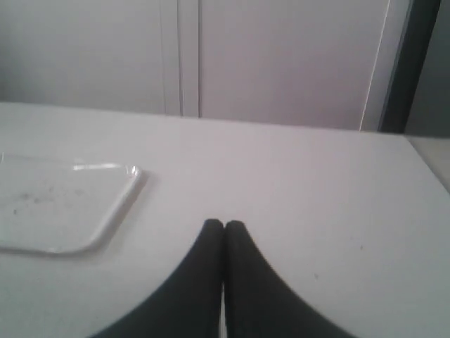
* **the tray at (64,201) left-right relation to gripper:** Left
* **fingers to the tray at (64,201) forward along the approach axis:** 0.316 metres
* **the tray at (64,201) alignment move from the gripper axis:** 0.209 metres left, then 0.149 metres down
